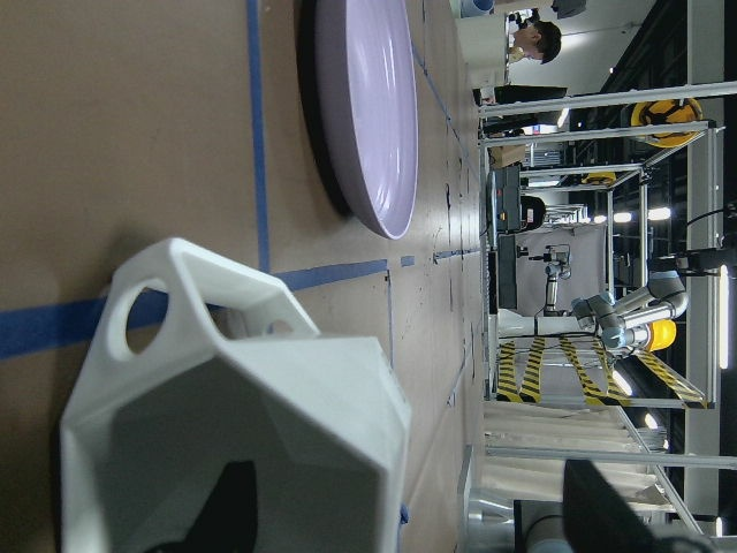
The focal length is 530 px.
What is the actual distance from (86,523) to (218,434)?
0.038 m

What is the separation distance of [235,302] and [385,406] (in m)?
0.070

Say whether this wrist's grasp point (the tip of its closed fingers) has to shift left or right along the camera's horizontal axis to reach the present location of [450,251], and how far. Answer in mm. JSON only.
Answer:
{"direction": "right", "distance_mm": 125}

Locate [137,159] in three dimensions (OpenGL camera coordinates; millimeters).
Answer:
(-67, 33, -151)

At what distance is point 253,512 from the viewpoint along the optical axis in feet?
0.430

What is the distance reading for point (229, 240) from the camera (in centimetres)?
20.1

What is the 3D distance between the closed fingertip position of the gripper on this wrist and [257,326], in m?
0.078

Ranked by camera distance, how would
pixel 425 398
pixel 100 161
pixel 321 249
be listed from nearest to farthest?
pixel 100 161 → pixel 321 249 → pixel 425 398

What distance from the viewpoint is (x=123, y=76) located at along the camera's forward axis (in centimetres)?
14.6

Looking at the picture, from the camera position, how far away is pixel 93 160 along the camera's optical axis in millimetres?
135

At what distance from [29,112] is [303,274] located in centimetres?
16.2

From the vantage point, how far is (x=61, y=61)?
0.126 m

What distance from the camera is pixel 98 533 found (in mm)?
129

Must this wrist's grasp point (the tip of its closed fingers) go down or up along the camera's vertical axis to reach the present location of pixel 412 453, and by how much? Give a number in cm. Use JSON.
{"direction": "down", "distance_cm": 12.7}

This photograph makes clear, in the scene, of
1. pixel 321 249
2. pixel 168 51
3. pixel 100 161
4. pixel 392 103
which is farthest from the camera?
pixel 392 103

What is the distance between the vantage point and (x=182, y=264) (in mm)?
137

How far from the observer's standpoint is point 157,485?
13.9cm

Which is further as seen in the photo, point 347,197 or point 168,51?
point 347,197

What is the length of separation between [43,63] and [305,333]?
0.380ft

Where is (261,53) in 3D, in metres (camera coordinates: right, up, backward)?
(-0.048, 0.096, -0.230)

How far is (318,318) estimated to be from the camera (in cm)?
29.0

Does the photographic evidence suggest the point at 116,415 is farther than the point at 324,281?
No

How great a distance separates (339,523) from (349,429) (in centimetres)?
2.2

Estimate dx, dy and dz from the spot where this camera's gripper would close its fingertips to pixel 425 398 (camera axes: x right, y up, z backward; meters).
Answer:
(0.051, -0.089, -0.481)

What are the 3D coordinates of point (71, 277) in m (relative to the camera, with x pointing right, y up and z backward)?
(-0.073, 0.000, -0.128)

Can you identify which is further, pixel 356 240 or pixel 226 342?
pixel 356 240

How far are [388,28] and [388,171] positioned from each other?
0.109 meters
